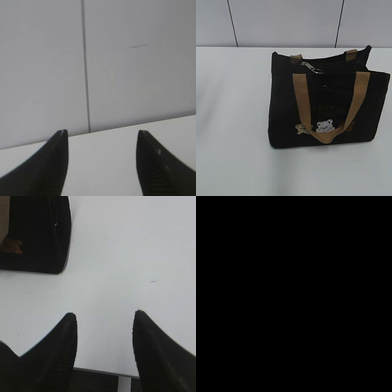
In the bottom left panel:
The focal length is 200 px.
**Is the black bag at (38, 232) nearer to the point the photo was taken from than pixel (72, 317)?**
No.

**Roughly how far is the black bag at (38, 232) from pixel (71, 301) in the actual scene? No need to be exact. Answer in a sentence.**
It comes to 123 millimetres.

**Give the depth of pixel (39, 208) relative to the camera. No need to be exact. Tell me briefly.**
Roughly 277 millimetres from the viewpoint.

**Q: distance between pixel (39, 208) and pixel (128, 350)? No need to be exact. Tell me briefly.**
About 244 millimetres.

